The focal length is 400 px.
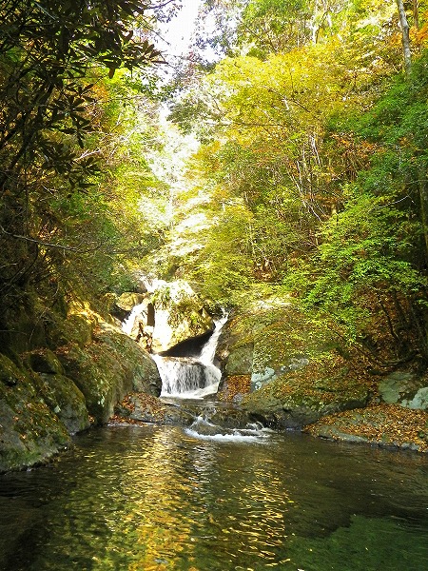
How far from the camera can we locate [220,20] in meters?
20.1

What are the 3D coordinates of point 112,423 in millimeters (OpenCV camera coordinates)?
(-2585, 3508, 10258)

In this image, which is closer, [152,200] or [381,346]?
[381,346]

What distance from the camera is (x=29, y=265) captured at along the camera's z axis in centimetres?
705

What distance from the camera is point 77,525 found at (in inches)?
172

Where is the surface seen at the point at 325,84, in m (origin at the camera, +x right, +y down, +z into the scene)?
(3.98, -7.16, 14.30)

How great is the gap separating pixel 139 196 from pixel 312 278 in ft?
25.4

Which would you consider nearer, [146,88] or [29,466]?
[29,466]

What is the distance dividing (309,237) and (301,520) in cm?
1139

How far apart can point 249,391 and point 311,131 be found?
10269mm

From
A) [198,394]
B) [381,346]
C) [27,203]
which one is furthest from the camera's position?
[198,394]

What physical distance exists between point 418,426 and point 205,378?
411 inches

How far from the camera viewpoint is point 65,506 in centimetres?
486

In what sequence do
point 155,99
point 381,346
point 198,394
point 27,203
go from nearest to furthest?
1. point 27,203
2. point 155,99
3. point 381,346
4. point 198,394

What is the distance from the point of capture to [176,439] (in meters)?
9.30

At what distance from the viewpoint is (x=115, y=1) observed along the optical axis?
336 cm

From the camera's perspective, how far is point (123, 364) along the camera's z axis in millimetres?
12938

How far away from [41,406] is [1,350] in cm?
138

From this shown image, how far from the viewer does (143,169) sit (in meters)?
15.3

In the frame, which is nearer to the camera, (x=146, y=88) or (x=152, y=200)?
(x=146, y=88)

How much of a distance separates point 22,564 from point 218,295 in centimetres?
1584

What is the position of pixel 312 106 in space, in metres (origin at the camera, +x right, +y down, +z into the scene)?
(3.48, -6.34, 14.20)

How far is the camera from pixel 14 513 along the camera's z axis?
4539mm
